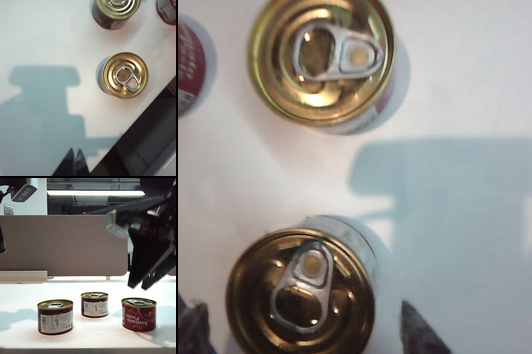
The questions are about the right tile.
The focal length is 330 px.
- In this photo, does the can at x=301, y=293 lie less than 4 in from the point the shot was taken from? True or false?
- false
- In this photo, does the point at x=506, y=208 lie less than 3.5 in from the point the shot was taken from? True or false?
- false
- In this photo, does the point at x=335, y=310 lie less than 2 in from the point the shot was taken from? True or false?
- false
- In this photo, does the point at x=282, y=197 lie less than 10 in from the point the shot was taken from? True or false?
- true
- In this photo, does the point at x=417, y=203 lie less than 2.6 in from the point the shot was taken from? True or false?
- false
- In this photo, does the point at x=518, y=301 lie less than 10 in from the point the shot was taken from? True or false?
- true
